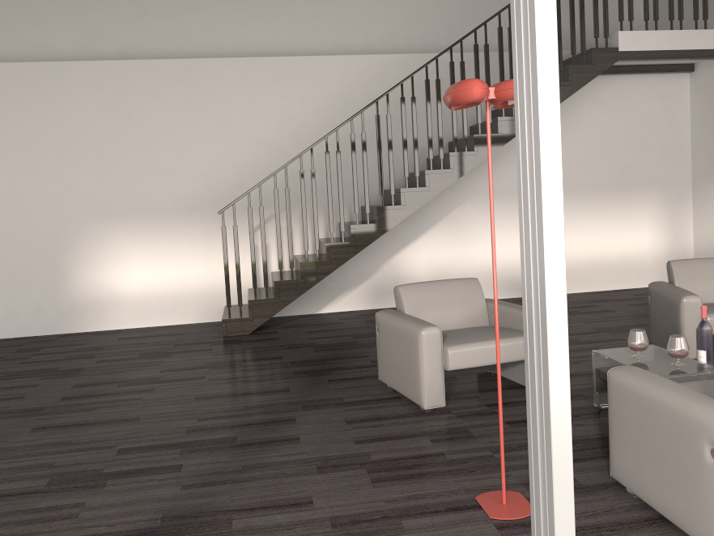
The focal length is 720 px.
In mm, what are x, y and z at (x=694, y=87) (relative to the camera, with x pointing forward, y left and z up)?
(8854, -4232, 2260)

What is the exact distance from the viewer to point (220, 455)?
3.93 m

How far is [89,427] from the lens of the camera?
4.58 meters

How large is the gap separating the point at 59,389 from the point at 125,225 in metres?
2.88

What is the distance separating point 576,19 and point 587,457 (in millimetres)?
7722

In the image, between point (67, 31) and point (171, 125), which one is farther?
point (67, 31)

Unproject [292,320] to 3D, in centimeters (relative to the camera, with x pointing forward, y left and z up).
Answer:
(814, 73, -59)

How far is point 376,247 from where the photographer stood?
8540 millimetres

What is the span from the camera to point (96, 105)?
7937mm

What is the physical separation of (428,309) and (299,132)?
3.92 meters

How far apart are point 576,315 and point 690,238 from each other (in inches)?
109

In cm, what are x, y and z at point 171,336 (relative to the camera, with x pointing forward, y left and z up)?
(756, 194, -71)

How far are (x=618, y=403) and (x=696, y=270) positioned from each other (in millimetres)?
2984

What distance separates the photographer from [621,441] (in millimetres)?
3102

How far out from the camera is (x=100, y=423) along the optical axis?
15.2ft

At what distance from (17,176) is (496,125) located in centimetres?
525

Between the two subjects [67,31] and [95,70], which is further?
[67,31]

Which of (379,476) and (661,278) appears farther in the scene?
(661,278)

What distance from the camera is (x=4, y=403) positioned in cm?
527

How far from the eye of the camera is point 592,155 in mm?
8834

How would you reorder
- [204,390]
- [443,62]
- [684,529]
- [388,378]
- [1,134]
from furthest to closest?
1. [443,62]
2. [1,134]
3. [204,390]
4. [388,378]
5. [684,529]

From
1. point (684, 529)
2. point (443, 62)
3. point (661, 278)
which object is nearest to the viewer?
point (684, 529)

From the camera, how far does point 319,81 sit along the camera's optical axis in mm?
8265
